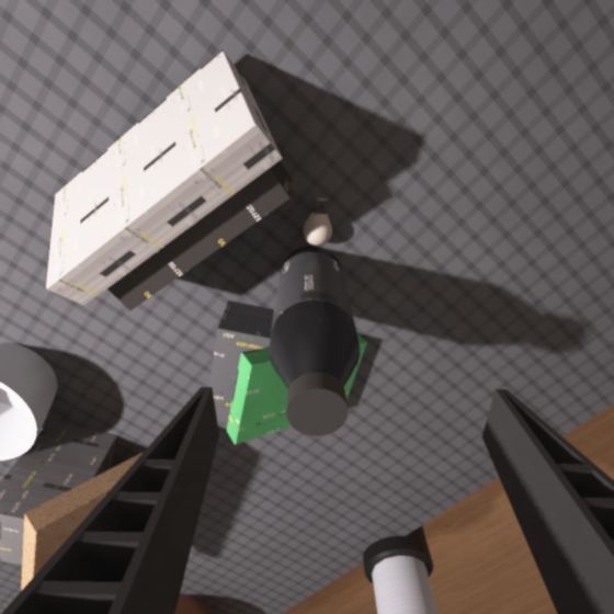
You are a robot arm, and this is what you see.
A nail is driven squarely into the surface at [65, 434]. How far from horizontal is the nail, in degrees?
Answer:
0°
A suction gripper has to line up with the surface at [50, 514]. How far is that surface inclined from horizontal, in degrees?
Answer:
90°
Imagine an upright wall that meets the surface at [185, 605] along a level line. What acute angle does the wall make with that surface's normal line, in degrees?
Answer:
48°
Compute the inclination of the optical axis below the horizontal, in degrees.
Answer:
63°
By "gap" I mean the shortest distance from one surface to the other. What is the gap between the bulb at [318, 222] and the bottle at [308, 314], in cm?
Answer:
0.5cm
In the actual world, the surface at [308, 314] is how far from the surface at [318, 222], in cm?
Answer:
10.3cm
